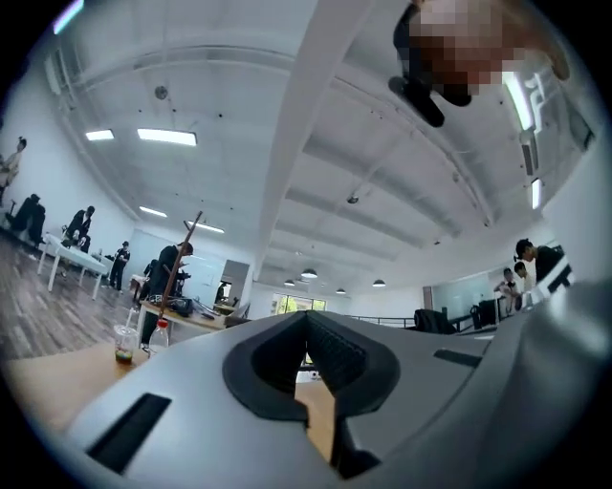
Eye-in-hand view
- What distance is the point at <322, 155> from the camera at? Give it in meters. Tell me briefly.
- That's 2.34 m.
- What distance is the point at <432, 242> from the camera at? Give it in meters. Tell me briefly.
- That's 4.50 m.
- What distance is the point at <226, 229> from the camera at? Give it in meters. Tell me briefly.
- That's 5.40 m.
